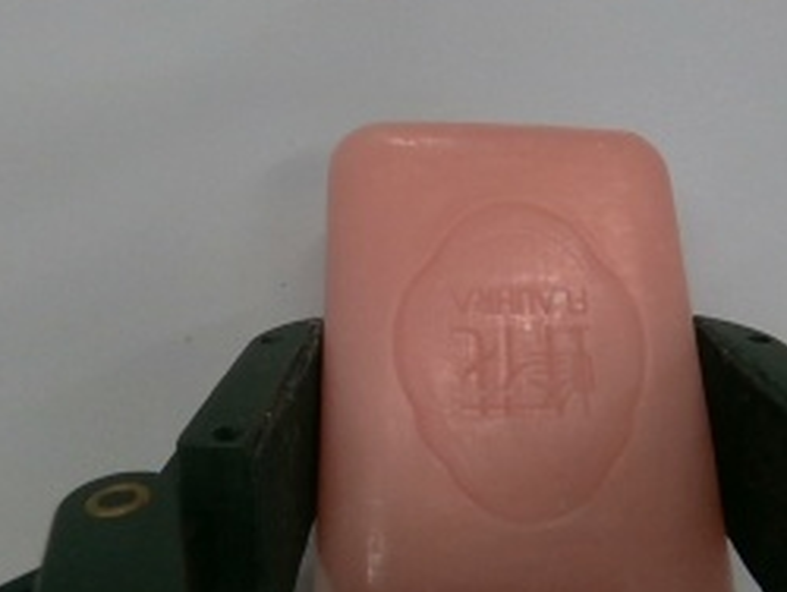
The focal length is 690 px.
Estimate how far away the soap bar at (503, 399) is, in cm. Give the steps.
Physical span ≈ 4.6 cm
Edges: (325, 399), (703, 399)
Apparent span = 703 - 325 = 378 px
Distance = focal length × physical span / apparent span = 690 × 4.6 / 378 = 8.4 cm
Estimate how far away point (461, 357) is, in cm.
8.1
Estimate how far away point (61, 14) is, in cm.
13.8
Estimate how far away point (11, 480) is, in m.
0.107
